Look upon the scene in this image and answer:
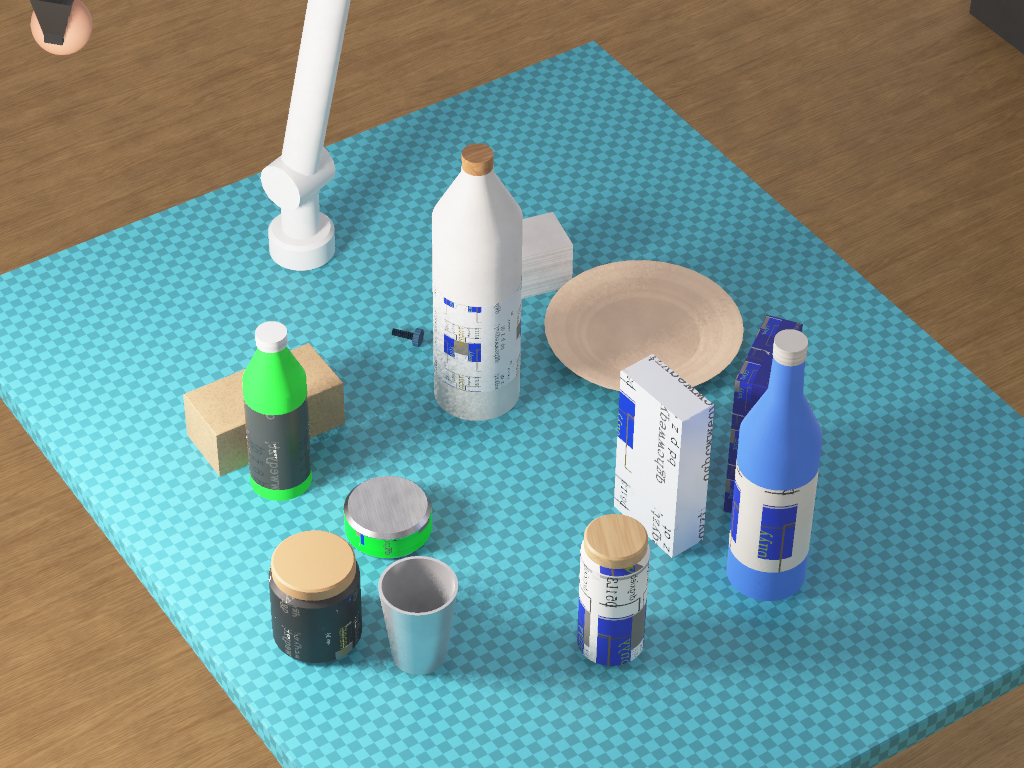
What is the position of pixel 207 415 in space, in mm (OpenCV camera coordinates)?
(-300, 31, 2706)

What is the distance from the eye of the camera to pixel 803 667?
100.58 inches

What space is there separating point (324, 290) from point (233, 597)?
44.5 centimetres

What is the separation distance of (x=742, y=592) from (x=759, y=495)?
13.7 centimetres

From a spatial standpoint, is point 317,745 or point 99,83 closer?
point 317,745

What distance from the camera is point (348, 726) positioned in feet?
8.196

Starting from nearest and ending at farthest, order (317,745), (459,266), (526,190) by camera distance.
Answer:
(317,745), (459,266), (526,190)

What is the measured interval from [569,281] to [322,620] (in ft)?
1.883

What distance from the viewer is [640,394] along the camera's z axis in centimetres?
256.6

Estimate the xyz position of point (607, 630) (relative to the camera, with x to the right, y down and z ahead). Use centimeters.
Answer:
(8.7, 22.5, 251.3)

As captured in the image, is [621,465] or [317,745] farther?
[621,465]

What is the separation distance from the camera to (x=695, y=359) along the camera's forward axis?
2.848m

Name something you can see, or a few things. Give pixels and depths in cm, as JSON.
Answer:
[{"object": "plate", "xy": [643, 322], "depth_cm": 289.3}, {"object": "bolt", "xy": [409, 335], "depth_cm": 286.2}]

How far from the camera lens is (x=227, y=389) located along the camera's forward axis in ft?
8.968

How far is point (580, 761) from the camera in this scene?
2.472m

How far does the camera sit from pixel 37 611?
136.40 inches

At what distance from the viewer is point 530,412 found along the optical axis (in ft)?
9.180

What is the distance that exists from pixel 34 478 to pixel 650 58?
1.261 m
